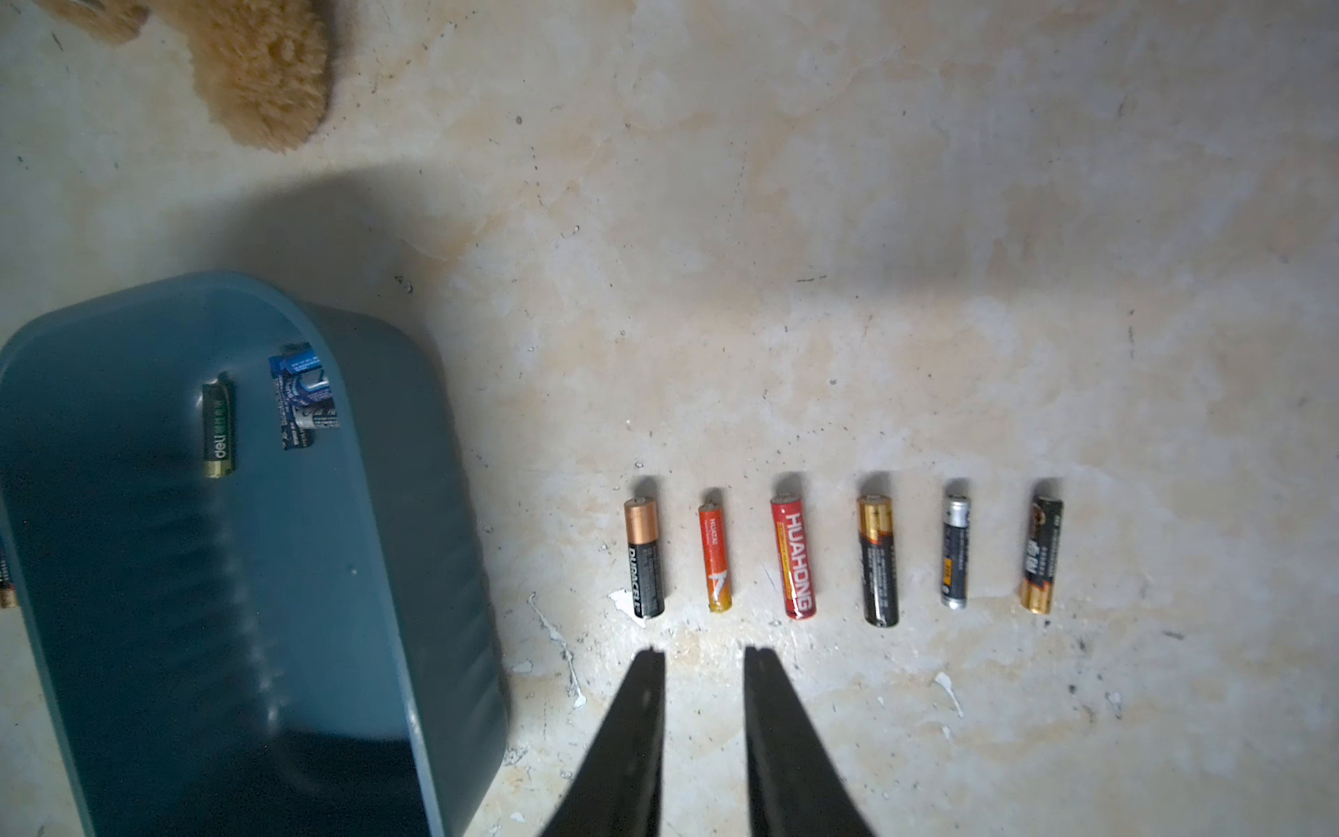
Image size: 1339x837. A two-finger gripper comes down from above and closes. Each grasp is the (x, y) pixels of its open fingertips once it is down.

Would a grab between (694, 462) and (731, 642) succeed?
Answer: Yes

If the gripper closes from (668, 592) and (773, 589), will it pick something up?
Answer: No

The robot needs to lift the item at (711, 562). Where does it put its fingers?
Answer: [[680, 556], [751, 550]]

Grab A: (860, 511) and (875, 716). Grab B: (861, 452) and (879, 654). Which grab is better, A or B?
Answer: B

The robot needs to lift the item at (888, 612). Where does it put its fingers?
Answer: [[831, 556], [917, 552]]

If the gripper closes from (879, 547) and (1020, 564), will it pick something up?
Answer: No

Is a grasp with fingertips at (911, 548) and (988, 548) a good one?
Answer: Yes

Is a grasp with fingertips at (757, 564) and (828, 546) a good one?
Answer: Yes

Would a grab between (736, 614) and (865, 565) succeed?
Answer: No

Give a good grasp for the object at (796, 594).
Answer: [[751, 556], [832, 545]]

